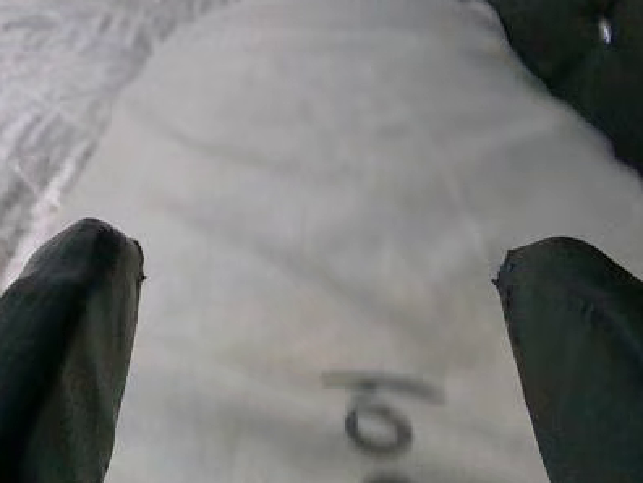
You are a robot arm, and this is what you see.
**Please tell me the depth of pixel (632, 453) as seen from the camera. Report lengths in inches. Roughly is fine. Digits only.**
3

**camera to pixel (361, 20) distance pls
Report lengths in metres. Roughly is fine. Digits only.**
0.45

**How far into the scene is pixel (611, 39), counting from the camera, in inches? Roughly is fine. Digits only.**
17

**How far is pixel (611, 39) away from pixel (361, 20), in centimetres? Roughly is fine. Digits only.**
16

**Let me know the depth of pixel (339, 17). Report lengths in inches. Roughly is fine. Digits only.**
18

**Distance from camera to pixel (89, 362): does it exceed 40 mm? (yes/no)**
yes

